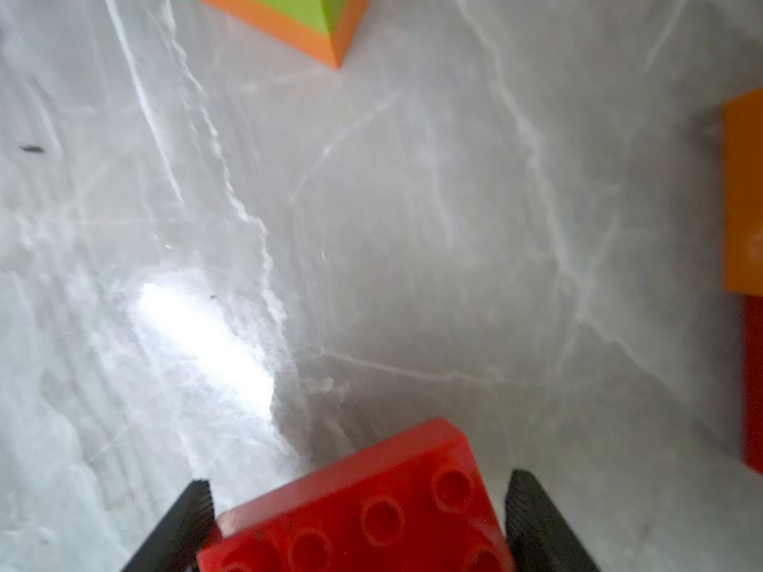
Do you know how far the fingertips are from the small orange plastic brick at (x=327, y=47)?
The gap from the gripper tips to the small orange plastic brick at (x=327, y=47) is around 4.3 inches.

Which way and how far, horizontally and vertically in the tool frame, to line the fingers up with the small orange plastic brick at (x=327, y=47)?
In the gripper frame, pointing the fingers straight at the small orange plastic brick at (x=327, y=47) calls for a shift of 0.1 inches to the left and 3.7 inches up.

